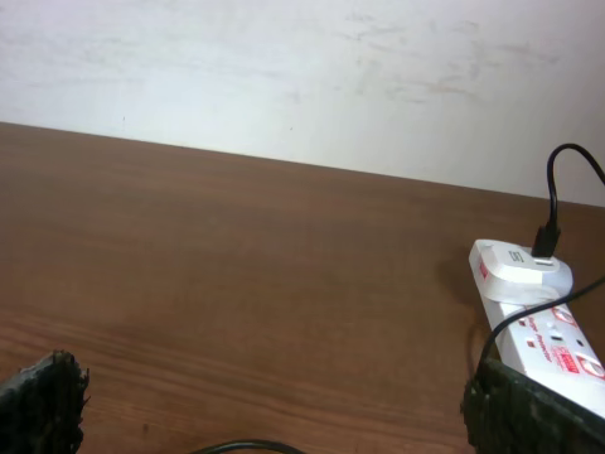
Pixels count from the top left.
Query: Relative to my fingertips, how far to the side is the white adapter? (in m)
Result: Right 0.199m
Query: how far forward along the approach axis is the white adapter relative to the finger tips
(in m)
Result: 0.214m
